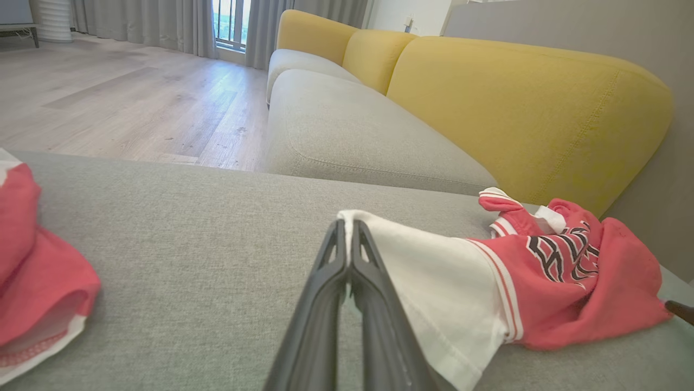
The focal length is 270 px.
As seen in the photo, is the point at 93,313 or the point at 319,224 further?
the point at 319,224

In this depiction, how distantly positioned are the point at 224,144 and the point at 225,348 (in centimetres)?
124.0

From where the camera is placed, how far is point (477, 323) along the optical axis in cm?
14.1

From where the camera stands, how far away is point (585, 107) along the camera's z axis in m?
0.551

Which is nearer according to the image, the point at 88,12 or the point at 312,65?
the point at 312,65

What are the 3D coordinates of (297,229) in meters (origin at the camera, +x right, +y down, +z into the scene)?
(-0.043, 0.019, 0.229)

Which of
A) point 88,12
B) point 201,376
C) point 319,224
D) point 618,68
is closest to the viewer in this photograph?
point 201,376

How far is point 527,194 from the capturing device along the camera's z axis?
65.4cm

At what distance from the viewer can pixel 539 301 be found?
17.3 cm

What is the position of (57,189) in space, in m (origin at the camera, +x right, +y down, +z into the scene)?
(-0.239, -0.015, 0.206)

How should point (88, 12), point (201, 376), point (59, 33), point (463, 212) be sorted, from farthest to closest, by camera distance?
point (88, 12)
point (59, 33)
point (463, 212)
point (201, 376)

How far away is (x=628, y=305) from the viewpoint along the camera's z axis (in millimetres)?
232

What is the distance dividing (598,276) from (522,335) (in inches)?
5.40

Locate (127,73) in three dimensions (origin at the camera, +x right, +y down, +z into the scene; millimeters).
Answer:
(-1504, -917, 1743)

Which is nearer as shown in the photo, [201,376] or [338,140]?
[201,376]

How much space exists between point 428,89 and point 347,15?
259.3 cm

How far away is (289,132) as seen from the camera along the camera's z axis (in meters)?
0.583

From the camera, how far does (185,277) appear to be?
0.532 feet

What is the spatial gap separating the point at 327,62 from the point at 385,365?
7.224 feet

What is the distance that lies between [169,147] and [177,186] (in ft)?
3.302

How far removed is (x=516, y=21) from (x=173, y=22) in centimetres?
326.8

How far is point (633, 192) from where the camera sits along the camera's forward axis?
26.46 inches

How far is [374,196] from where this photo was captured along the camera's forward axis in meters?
0.328
